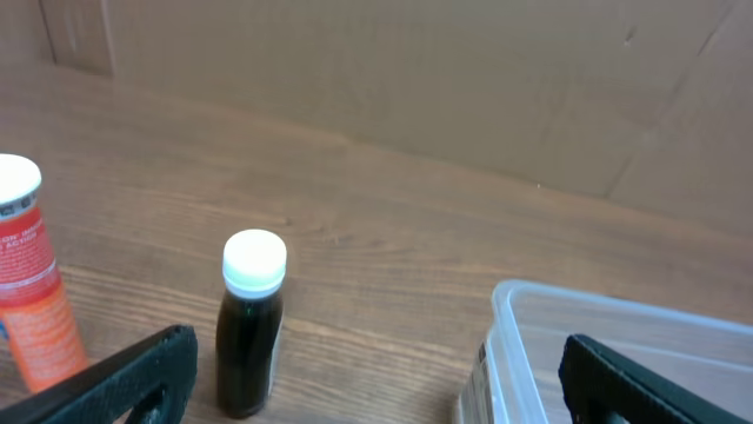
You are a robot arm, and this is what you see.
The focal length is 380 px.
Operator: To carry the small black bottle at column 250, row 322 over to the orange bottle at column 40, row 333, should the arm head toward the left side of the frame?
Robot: yes
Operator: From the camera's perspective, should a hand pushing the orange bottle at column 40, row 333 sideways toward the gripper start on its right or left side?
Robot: left
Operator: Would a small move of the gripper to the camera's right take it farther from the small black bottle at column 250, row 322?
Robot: yes
